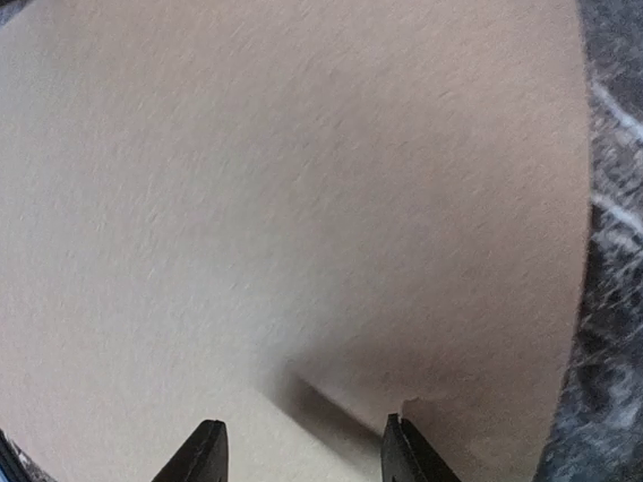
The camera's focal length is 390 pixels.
Query: I'm trying to figure out if the point at <224, 287> or the point at <436, 102> is closer to the camera. Which?
1: the point at <224, 287>
2: the point at <436, 102>
Result: 2
Query: Please tell me the depth of the point at <598, 409> as seen from the camera.
1: 0.697 metres
2: 0.078 metres
3: 0.335 metres
4: 0.161 metres
Result: 2
Query: Checking: how far is the point at <557, 444> from my camera right now?
1: 0.082 metres
2: 0.041 metres
3: 0.021 metres
Result: 1
Query: Work out whether the point at <195, 179> or the point at <375, 94> is the more distant one.
1: the point at <195, 179>
2: the point at <375, 94>
Result: 1
Query: How far into the scene is the point at <169, 367>, counting from the camera?
1: 0.074 metres
2: 0.125 metres
3: 0.044 metres
4: 0.026 metres
Result: 2
